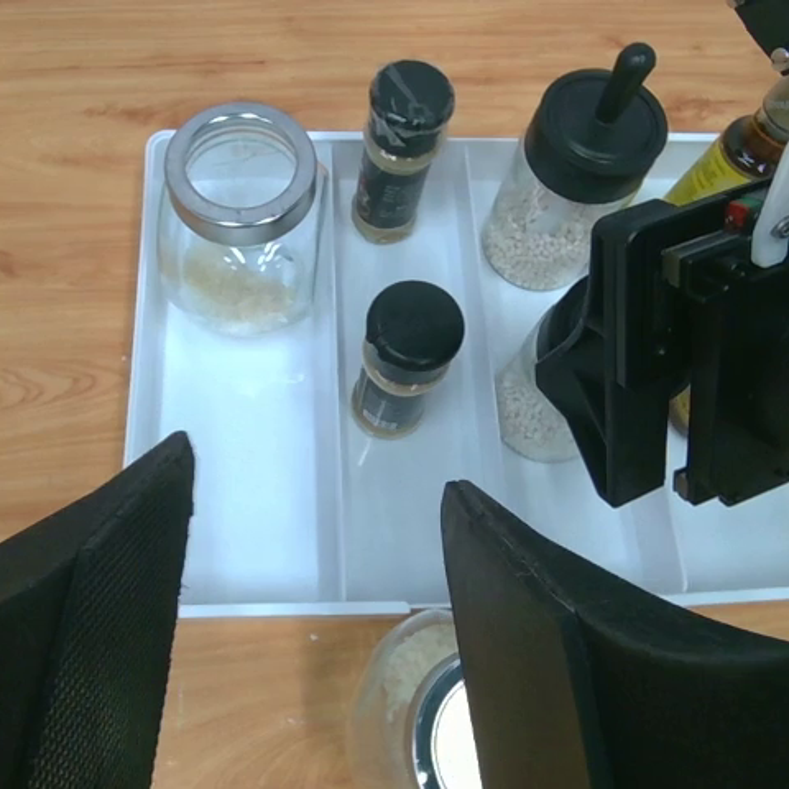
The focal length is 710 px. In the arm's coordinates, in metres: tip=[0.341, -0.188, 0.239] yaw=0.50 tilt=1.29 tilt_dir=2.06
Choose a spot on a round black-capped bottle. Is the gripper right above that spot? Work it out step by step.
Round black-capped bottle: pixel (413, 341)
Where the gripper would land: (305, 607)
Error right in the picture ≈ 0.041 m
Error up in the picture ≈ 0.097 m
Picture right, in the arm's axes = (cos(yaw), sin(yaw)) = (cos(0.50), sin(0.50)) = (0.878, 0.479)
Picture up, in the arm's axes = (-sin(yaw), cos(yaw)) = (-0.479, 0.878)
Move = error right * picture right + error up * picture up = 0.041 * (0.878, 0.479) + 0.097 * (-0.479, 0.878) = (-0.010, 0.105) m
Target = tip + move = (0.341, -0.188) + (-0.010, 0.105) = (0.331, -0.083) m
Distance to move = sqrt((-0.010)^2 + 0.105^2) = 0.105 m
Lined up (within 0.02 m)? 0.105 >= 0.02, so no
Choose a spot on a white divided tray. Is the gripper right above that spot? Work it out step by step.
White divided tray: pixel (316, 497)
Where the gripper would land: (305, 607)
Error right in the picture ≈ 0.005 m
Error up in the picture ≈ 0.061 m
Picture right, in the arm's axes = (cos(yaw), sin(yaw)) = (cos(0.50), sin(0.50)) = (0.878, 0.479)
Picture up, in the arm's axes = (-sin(yaw), cos(yaw)) = (-0.479, 0.878)
Move = error right * picture right + error up * picture up = 0.005 * (0.878, 0.479) + 0.061 * (-0.479, 0.878) = (-0.025, 0.056) m
Target = tip + move = (0.341, -0.188) + (-0.025, 0.056) = (0.316, -0.132) m
Distance to move = sqrt((-0.025)^2 + 0.056^2) = 0.061 m
Lined up (within 0.02 m)? 0.061 >= 0.02, so no
